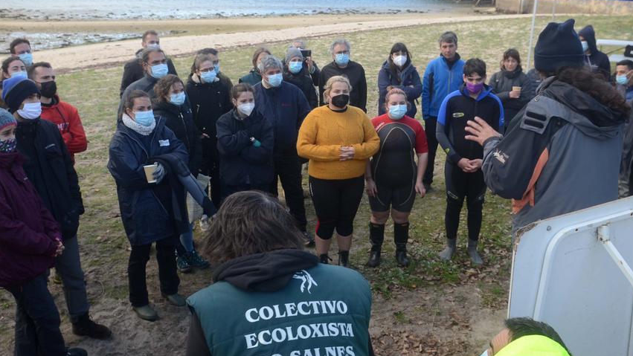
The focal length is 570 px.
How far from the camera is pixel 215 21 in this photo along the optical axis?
123 feet

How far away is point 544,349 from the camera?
1.84m

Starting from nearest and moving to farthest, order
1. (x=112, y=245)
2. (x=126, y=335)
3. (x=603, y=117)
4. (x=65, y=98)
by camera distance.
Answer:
1. (x=603, y=117)
2. (x=126, y=335)
3. (x=112, y=245)
4. (x=65, y=98)

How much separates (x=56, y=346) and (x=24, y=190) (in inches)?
45.9

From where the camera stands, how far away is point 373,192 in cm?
544

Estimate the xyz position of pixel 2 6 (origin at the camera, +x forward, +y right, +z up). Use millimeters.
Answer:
(49017, -26861, 14720)

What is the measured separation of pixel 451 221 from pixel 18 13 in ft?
151

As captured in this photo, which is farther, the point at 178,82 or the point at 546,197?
the point at 178,82

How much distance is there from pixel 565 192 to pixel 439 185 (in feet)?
15.4

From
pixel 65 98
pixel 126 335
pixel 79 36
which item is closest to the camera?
pixel 126 335

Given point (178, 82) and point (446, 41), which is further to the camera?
point (446, 41)

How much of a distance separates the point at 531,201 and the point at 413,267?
2573mm

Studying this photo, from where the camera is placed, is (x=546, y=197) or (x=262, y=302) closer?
(x=262, y=302)

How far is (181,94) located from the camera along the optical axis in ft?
18.1

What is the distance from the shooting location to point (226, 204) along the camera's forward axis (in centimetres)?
227

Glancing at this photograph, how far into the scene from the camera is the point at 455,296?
5.17 meters

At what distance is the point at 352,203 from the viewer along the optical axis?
5329 millimetres

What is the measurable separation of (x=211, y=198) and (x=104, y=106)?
598 cm

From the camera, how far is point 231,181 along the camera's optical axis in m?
5.65

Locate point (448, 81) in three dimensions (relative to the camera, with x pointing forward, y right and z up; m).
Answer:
(7.22, 1.68, 1.23)

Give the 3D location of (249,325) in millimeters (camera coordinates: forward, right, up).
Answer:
(1829, -209, -463)

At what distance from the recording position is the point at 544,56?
3.23 metres

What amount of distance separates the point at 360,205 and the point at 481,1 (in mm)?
55449
